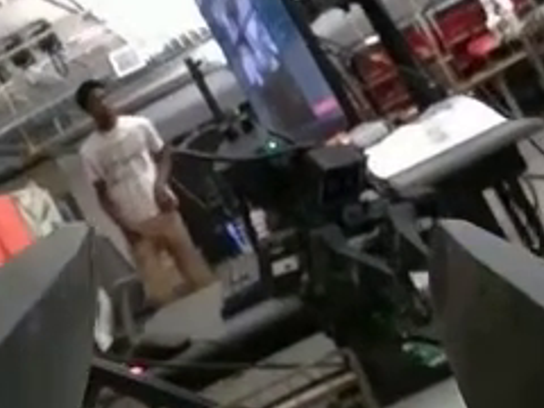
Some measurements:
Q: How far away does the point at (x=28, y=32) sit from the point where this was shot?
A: Roughly 468.4 centimetres.
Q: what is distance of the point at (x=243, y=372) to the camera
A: 111.2 centimetres from the camera.
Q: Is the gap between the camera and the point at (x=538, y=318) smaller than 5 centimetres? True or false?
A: false
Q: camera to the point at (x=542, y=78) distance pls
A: 499.5 centimetres from the camera.
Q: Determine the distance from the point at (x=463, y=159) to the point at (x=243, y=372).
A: Somewhere around 46.3 centimetres.
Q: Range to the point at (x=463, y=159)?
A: I'd say 115.7 centimetres.
